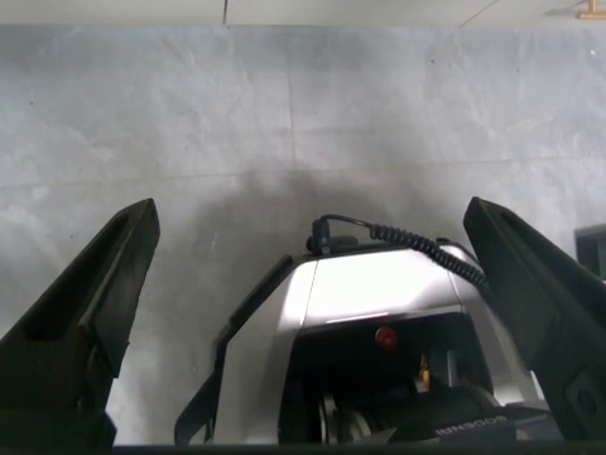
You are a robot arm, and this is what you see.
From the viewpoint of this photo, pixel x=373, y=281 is 550 millimeters away.
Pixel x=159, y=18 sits 586 millimeters from the camera.
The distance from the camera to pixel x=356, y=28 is 788 millimeters.
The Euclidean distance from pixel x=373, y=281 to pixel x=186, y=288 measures 356 millimeters.
